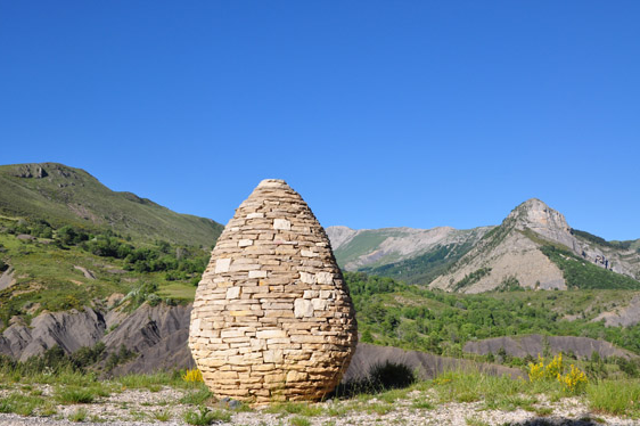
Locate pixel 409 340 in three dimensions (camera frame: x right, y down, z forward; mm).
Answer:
(10153, 14450, 58987)

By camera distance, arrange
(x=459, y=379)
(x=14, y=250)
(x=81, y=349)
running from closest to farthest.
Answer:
(x=459, y=379)
(x=81, y=349)
(x=14, y=250)

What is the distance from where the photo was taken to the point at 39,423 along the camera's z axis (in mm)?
7140

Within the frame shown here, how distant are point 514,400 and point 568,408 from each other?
86 centimetres

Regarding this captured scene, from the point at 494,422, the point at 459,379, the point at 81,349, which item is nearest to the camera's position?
the point at 494,422

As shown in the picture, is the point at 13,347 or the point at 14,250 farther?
the point at 14,250

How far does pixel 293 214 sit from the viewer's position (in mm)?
10950

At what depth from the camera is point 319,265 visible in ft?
34.0

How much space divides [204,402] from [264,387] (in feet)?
5.25

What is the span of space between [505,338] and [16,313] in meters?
56.1

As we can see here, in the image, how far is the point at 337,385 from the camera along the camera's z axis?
1076 centimetres

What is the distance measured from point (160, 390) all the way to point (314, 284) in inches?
199

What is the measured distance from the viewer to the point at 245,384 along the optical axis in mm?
9646

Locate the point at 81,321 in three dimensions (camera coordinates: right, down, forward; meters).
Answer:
(-24.33, 11.11, 52.73)

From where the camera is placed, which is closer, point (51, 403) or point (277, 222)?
point (51, 403)

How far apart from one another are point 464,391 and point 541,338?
6652 cm

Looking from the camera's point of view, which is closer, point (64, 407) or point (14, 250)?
point (64, 407)

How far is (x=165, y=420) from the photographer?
822 centimetres

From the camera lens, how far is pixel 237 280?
999cm

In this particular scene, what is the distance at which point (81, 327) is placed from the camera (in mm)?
52256

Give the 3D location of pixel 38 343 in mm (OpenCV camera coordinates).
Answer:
(-25692, 11901, 47086)

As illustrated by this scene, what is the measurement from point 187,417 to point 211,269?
3.39 meters

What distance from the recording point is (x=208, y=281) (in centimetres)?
1048
